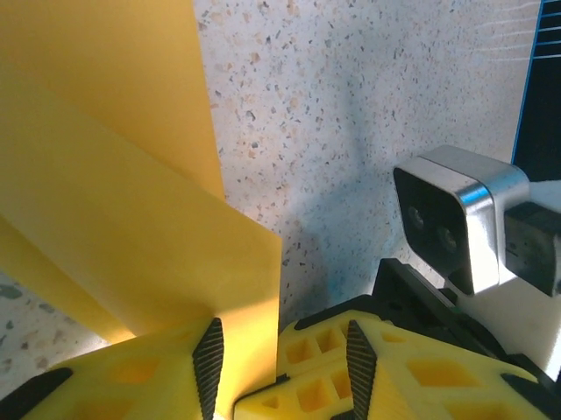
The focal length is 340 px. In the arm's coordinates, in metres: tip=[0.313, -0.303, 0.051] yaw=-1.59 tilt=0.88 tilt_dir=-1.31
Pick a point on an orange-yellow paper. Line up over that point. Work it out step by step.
Orange-yellow paper: pixel (159, 249)
Where the gripper would land: (235, 308)
Offset right in the picture ≈ -0.019 m
Offset up in the picture ≈ 0.024 m
Picture right, in the arm's axes = (cos(yaw), sin(yaw)) = (cos(-1.59), sin(-1.59)) = (-0.019, -1.000)
Picture up, in the arm's axes = (-sin(yaw), cos(yaw)) = (1.000, -0.019)
Move = offset right × picture right + offset up × picture up = -0.019 × (-0.019, -1.000) + 0.024 × (1.000, -0.019) = (0.024, 0.019) m
Goal = tip + move = (0.313, -0.303) + (0.024, 0.019) = (0.337, -0.284) m
Length of the move = √(0.024² + 0.019²) = 0.031 m
Lined up to begin with (within 0.02 m)? 0.031 ≥ 0.02, so no
